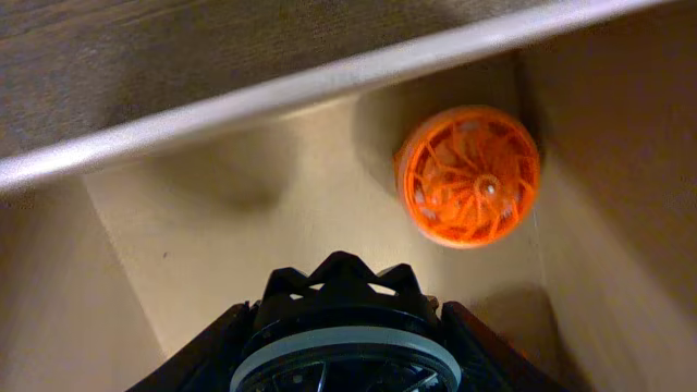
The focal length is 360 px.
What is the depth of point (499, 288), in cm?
16.6
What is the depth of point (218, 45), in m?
0.14
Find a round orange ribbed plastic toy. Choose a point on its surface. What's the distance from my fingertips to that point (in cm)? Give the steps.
Where the fingertips would meet: pixel (346, 322), depth ≈ 9.5 cm
Round orange ribbed plastic toy: pixel (468, 157), depth ≈ 12.4 cm
Ahead = object depth - fingertip depth = 12.4 - 9.5 = 2.9 cm
Right of the fingertips ≈ 4.3 cm
Down from the fingertips ≈ -4.8 cm
Total distance = √(ahead² + right² + down²) = √(2.9² + 4.3² + (-4.8)²) = 7.1 cm
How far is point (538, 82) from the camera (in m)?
0.14
